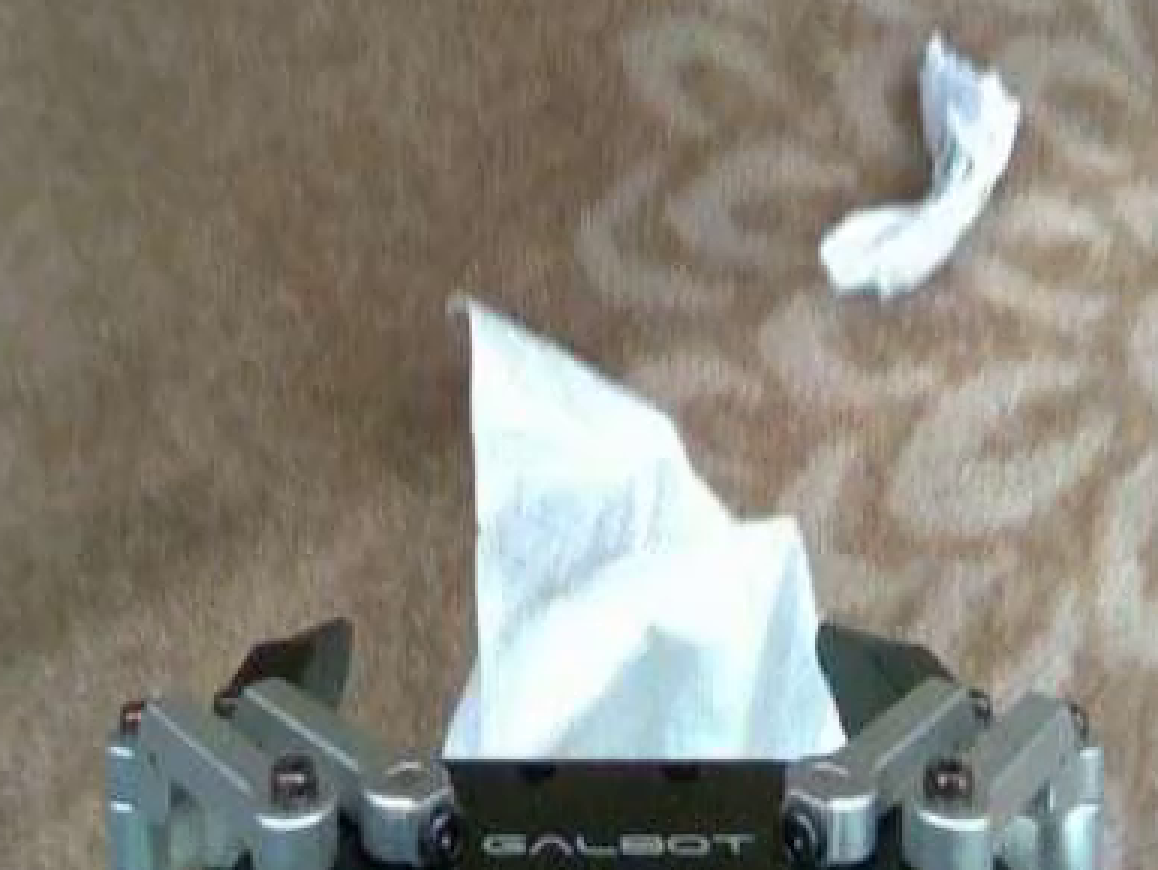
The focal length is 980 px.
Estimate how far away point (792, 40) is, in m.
0.342
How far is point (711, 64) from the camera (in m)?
0.343
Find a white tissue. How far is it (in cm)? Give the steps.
Location: (618, 537)
Edge pixels: (476, 529), (803, 542)
Apparent span = sqrt((803 - 476)**2 + (542 - 529)**2) = 327 px
Physical span ~ 9.3 cm
Depth = focal length * physical span / apparent span = 980 * 9.3 / 327 = 27.9 cm
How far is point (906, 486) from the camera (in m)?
0.290
